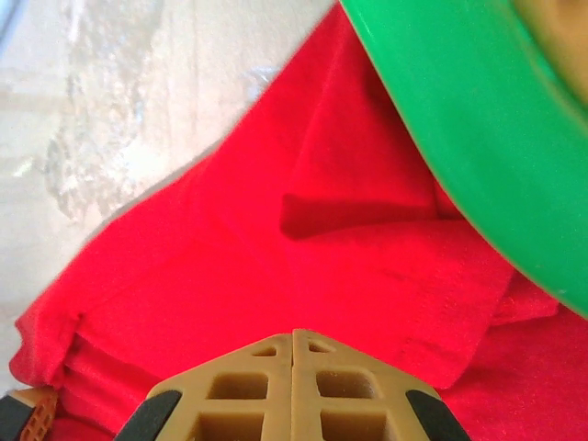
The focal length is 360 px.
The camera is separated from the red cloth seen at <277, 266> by eighteen centimetres.
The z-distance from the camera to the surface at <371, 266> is thirteen centimetres.
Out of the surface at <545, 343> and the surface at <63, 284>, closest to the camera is the surface at <545, 343>.
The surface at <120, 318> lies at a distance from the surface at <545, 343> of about thirty centimetres.
